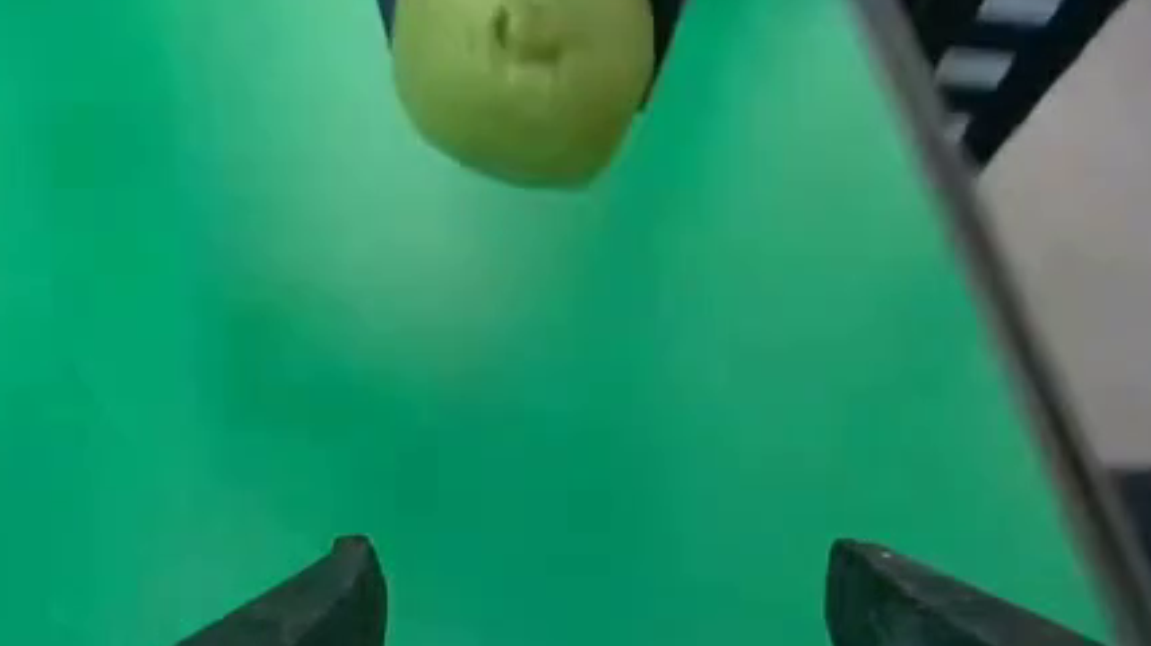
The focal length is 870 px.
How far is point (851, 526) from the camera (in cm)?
21.3
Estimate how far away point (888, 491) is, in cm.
22.0
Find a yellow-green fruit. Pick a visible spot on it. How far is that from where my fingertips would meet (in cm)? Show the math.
Where the fingertips would meet: pixel (613, 575), depth ≈ 11.0 cm
Yellow-green fruit: pixel (520, 12), depth ≈ 12.0 cm
Forward = object depth - fingertip depth = 12.0 - 11.0 = 1.0 cm
Right of the fingertips ≈ -1.2 cm
Down from the fingertips ≈ -7.6 cm
Straight-line distance = √(forward² + right² + down²) = √(1.0² + (-1.2)² + (-7.6)²) = 7.8 cm
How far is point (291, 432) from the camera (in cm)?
20.0
